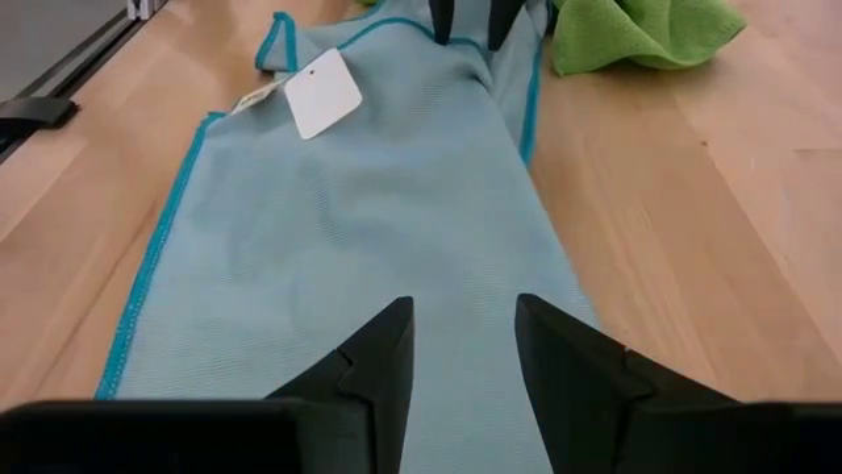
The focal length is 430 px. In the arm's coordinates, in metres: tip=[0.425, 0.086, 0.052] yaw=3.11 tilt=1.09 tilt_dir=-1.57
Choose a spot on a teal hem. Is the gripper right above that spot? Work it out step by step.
Teal hem: at (119, 354)
Going straight down, the gripper lands at: (462, 400)
Gap right in the picture: about -0.139 m
Gap up in the picture: about 0.021 m
Picture right, in the arm's axes = (cos(yaw), sin(yaw)) = (cos(3.11), sin(3.11)) = (-1.000, 0.032)
Picture up, in the arm's axes = (-sin(yaw), cos(yaw)) = (-0.032, -1.000)
Move = gap right * picture right + gap up * picture up = -0.139 * (-1.000, 0.032) + 0.021 * (-0.032, -1.000) = (0.138, -0.025) m
Goal = tip + move = (0.425, 0.086) + (0.138, -0.025) = (0.563, 0.061) m
Distance to move = sqrt(0.138^2 + (-0.025)^2) = 0.140 m
Lined up (within 0.02 m)? 0.140 >= 0.02, so no
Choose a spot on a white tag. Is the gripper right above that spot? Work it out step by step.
White tag: at (322, 91)
Going straight down, the gripper lands at: (462, 400)
Gap right in the picture: about -0.063 m
Gap up in the picture: about 0.141 m
Picture right, in the arm's axes = (cos(yaw), sin(yaw)) = (cos(3.11), sin(3.11)) = (-1.000, 0.032)
Picture up, in the arm's axes = (-sin(yaw), cos(yaw)) = (-0.032, -1.000)
Move = gap right * picture right + gap up * picture up = -0.063 * (-1.000, 0.032) + 0.141 * (-0.032, -1.000) = (0.058, -0.143) m
Goal = tip + move = (0.425, 0.086) + (0.058, -0.143) = (0.483, -0.057) m
Distance to move = sqrt(0.058^2 + (-0.143)^2) = 0.154 m
Lined up (within 0.02 m)? 0.154 >= 0.02, so no
